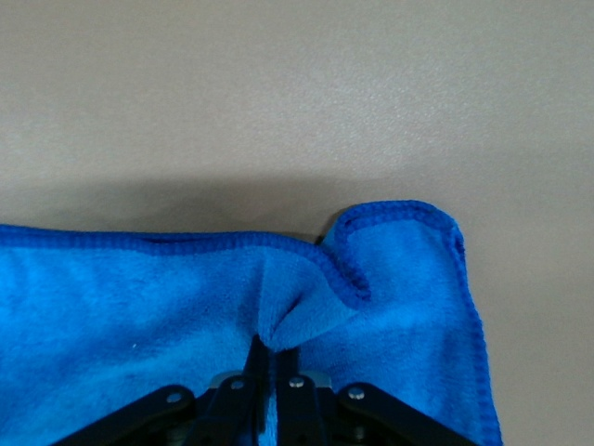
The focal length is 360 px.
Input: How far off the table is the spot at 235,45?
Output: about 0.0 in
